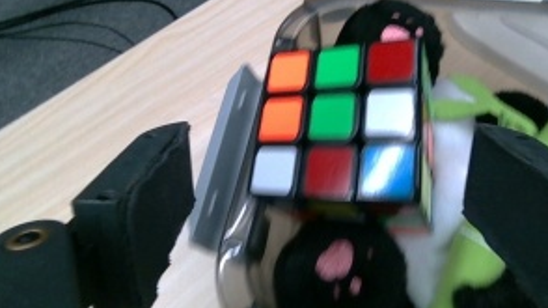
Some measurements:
Sweeping upward from the bottom border of the picture, would the puzzle cube at [343, 122] be reached before the black plush paw at [338, 264]?
1) yes 2) no
=> 2
If a printer prints this photo starting from its bottom edge, which of the black plush paw at [338, 264] or the puzzle cube at [343, 122] gets printed first?
1) the puzzle cube 2) the black plush paw
=> 2
